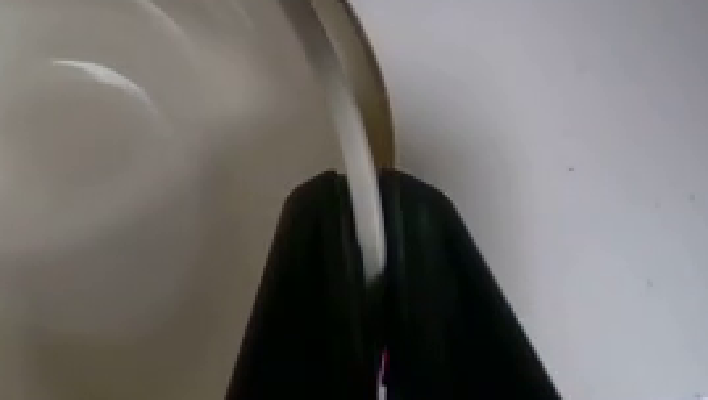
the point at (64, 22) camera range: 17.2 centimeters.
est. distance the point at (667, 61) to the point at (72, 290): 14.1 centimeters.
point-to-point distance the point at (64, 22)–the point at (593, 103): 11.7 centimeters.
